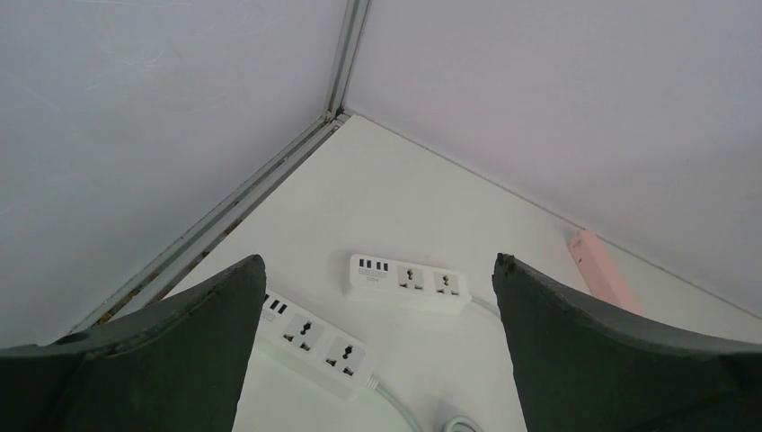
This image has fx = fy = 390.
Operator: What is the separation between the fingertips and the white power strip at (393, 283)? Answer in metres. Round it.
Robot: 0.32 metres
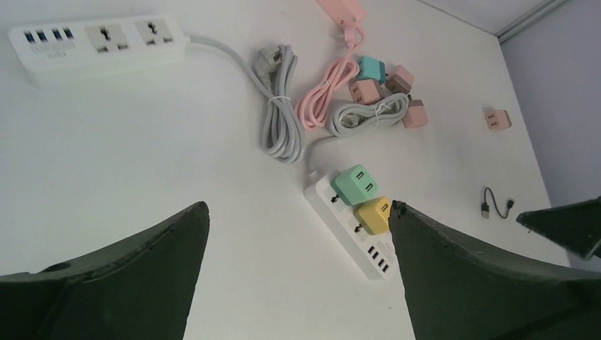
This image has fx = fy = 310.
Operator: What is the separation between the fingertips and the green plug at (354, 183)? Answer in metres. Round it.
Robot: 0.22 metres
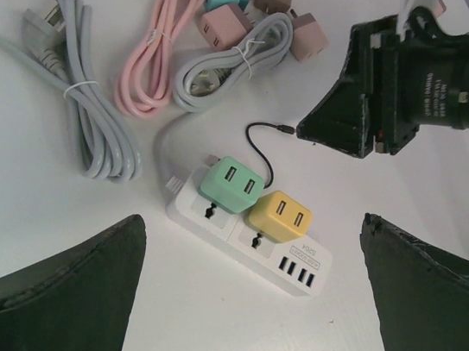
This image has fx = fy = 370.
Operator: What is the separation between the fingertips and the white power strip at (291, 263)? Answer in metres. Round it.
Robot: 0.20 metres
